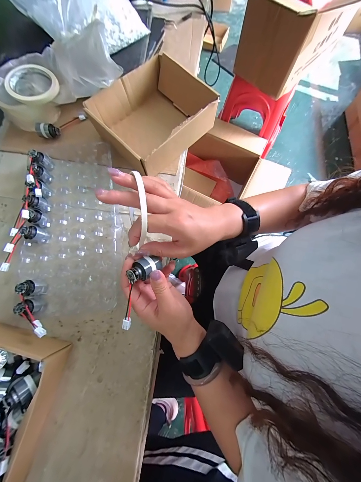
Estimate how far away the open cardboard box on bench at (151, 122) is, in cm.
38.1
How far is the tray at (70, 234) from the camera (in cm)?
34.9
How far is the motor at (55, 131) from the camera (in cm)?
40.5
